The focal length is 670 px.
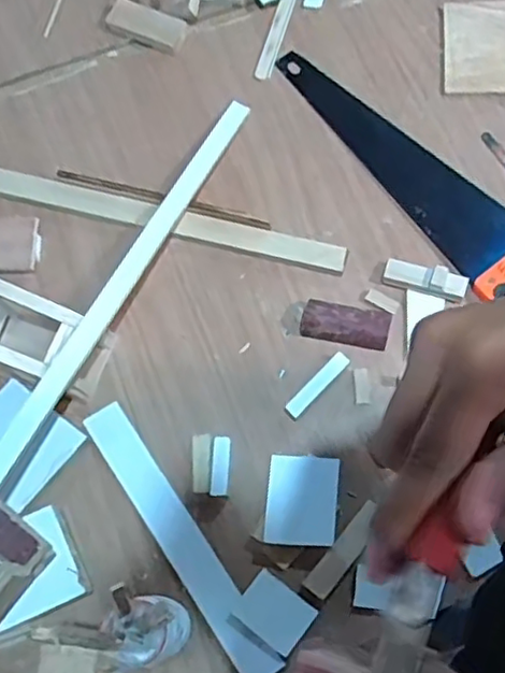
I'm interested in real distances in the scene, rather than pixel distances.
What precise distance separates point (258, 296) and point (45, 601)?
0.396 metres

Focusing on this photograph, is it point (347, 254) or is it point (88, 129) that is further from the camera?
point (88, 129)

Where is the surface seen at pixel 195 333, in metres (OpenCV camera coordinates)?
(-0.059, 0.001, 0.795)

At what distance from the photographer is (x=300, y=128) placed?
87.2 cm

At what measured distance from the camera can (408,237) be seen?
0.792 m

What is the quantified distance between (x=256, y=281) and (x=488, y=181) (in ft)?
1.003

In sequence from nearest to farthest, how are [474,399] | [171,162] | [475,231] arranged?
[474,399] → [475,231] → [171,162]

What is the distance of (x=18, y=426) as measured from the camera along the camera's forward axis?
28.24 inches

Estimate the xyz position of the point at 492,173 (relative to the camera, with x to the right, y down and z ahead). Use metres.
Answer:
(0.295, -0.196, 0.806)

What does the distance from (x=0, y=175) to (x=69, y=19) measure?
0.247 metres

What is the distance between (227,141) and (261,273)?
175 millimetres

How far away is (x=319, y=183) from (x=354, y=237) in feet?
0.275

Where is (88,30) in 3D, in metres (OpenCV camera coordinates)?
(-0.201, -0.391, 0.986)

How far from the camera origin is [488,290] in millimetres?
740

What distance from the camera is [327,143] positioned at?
0.859 metres

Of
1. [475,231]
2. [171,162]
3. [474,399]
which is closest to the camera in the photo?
[474,399]

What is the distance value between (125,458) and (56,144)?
40.4cm

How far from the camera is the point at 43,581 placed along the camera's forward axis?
688 mm

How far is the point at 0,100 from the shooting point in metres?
0.951

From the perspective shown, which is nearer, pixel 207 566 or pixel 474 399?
pixel 474 399

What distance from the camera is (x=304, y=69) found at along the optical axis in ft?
2.962

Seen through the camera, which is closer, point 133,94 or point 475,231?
point 475,231

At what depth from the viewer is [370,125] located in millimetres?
857
